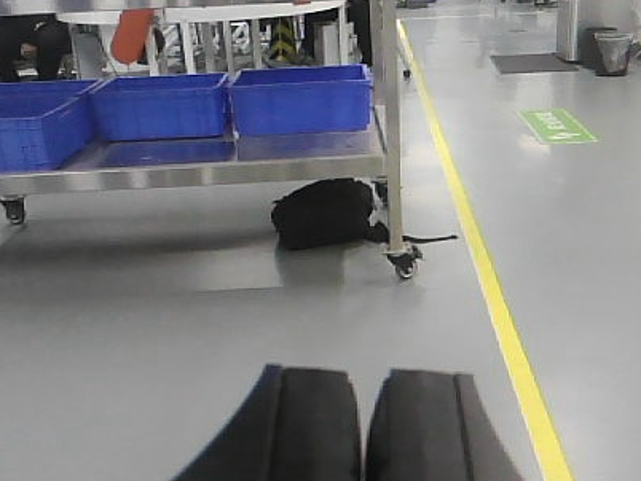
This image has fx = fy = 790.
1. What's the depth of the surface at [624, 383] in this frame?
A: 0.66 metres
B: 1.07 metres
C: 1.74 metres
C
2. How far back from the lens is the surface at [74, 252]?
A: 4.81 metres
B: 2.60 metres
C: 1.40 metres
B
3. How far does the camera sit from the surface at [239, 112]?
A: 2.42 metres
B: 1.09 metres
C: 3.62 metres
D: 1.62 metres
A
